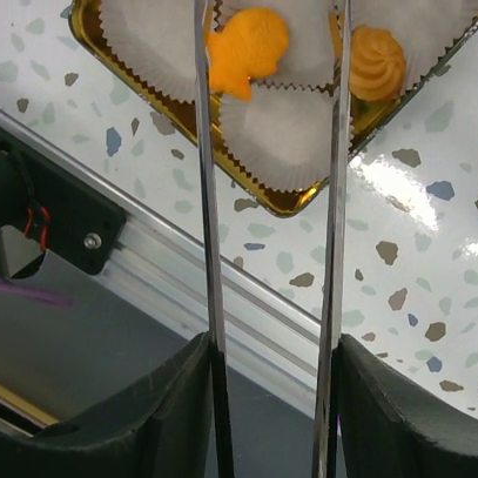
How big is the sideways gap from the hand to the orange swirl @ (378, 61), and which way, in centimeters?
It's 5.5 cm right.
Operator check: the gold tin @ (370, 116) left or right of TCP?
Confirmed: right.
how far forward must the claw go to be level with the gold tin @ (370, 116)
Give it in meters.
Looks like 0.161 m.
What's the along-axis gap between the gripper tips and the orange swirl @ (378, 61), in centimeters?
17.0 cm along the approach axis.
